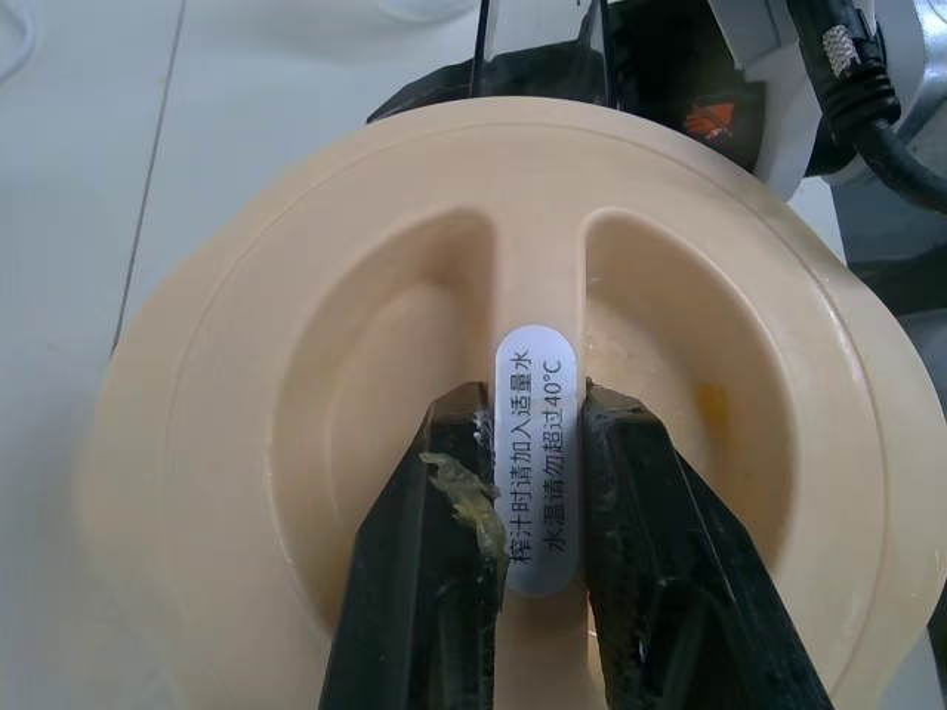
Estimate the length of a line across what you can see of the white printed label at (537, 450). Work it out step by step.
Real span ≈ 4.1 cm
Edge pixels: (537, 326), (537, 595)
Span in the image = 595 - 326 = 269 px
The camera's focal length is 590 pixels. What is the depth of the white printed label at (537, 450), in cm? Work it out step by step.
Distance from the camera = focal length · real span / span in the image = 590 · 4.1 / 269 = 9.0 cm
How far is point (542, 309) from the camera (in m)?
0.097
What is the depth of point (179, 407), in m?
0.094
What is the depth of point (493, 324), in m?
0.097
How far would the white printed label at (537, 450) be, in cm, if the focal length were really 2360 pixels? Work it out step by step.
Distance from the camera = focal length · real span / span in the image = 2360 · 4.1 / 269 = 36.0 cm
